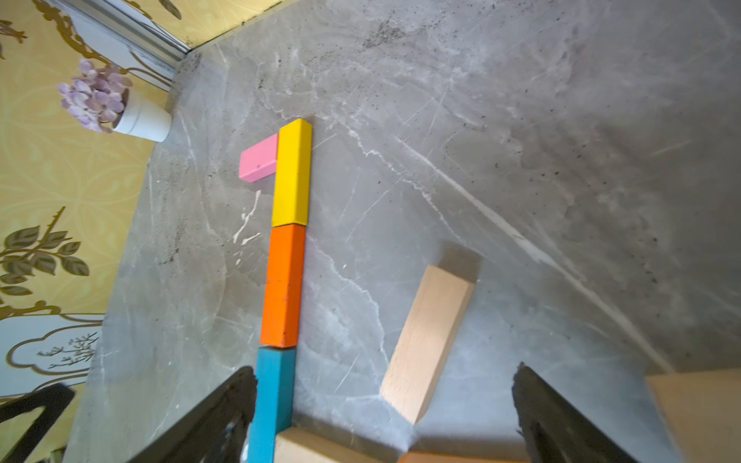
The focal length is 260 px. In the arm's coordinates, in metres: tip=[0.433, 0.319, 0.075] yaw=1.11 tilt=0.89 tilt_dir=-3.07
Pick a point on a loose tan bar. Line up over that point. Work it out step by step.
Loose tan bar: at (426, 345)
Spot straight below the gripper: (432, 360)
Gap right in the picture ≈ -0.003 m
Gap up in the picture ≈ 0.006 m
Picture right, in the arm's axes = (cos(yaw), sin(yaw)) = (cos(1.11), sin(1.11)) = (0.445, 0.896)
Picture up, in the arm's axes = (-sin(yaw), cos(yaw)) = (-0.896, 0.445)
Move = gap right · picture right + gap up · picture up = -0.003 · (0.445, 0.896) + 0.006 · (-0.896, 0.445) = (-0.007, 0.000) m
Goal = tip + move = (0.433, 0.319) + (-0.007, 0.000) = (0.426, 0.319) m
Length of the move = √((-0.007)² + 0.000²) = 0.007 m
Lined up before moving (within 0.02 m)? 0.007 < 0.02, so yes
